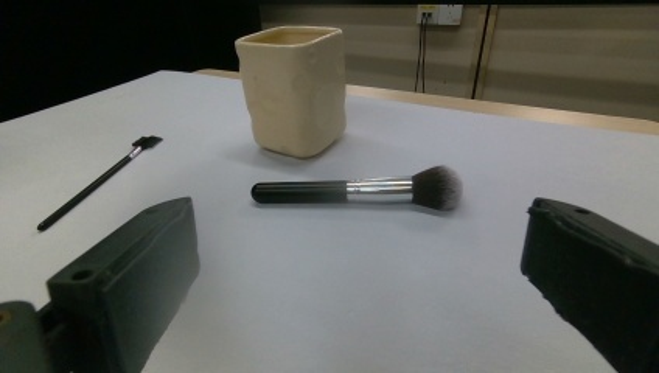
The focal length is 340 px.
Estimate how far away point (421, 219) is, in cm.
24.9
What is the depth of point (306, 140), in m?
0.316
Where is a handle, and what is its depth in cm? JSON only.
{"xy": [308, 191], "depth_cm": 26.8}
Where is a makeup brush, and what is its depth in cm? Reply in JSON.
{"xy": [432, 187], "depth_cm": 25.0}
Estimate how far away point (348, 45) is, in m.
1.571
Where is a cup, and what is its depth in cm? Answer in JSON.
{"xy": [291, 58], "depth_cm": 27.2}
